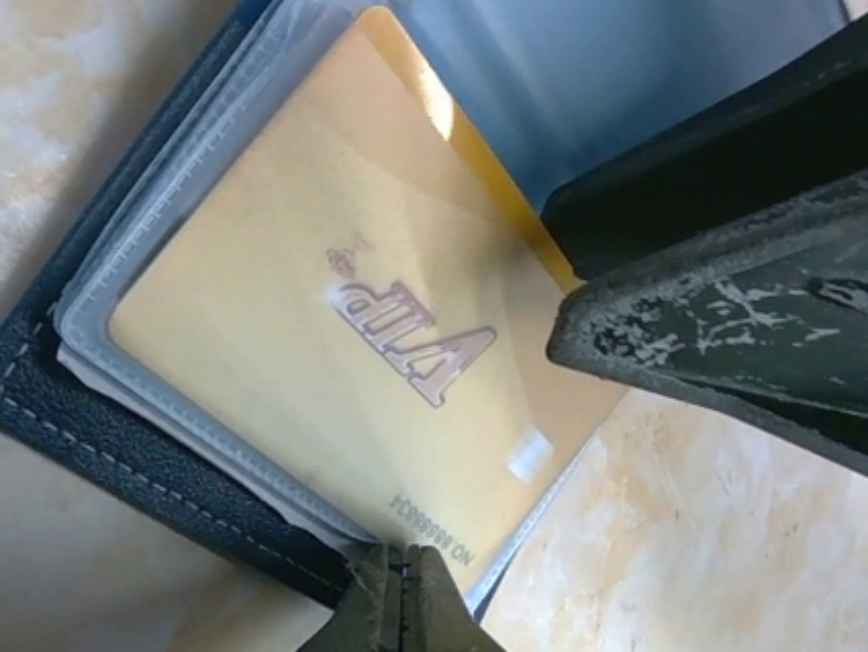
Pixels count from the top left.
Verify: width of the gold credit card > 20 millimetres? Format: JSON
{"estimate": true}
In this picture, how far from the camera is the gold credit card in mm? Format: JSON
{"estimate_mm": 124}
